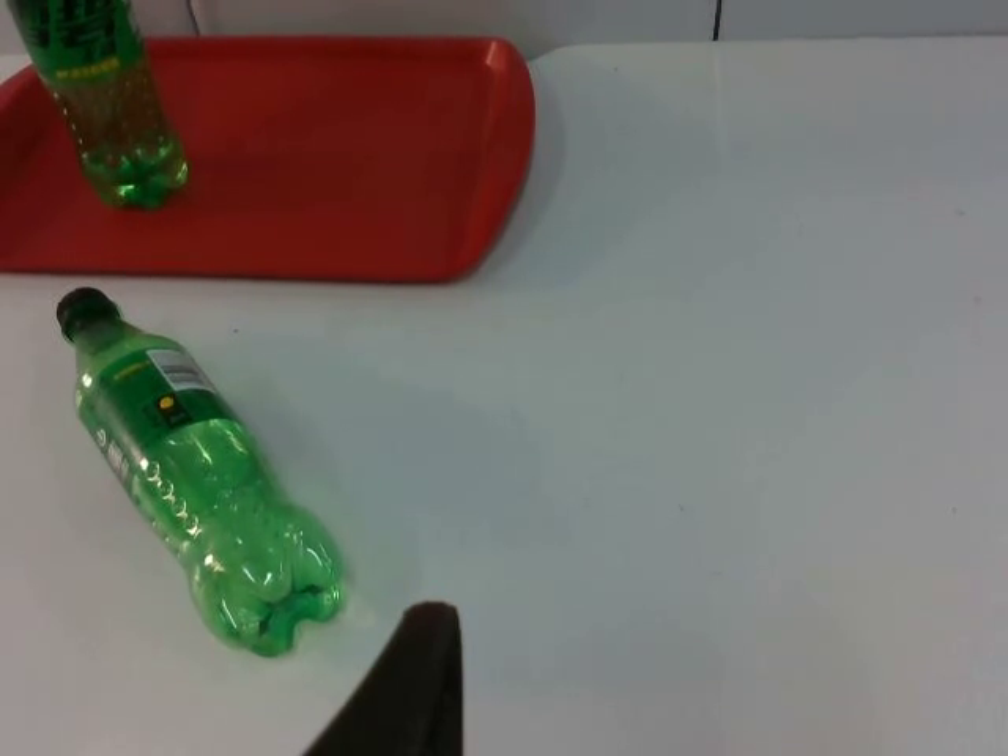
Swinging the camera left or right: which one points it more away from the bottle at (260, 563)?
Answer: right
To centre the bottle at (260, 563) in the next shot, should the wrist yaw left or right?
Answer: left
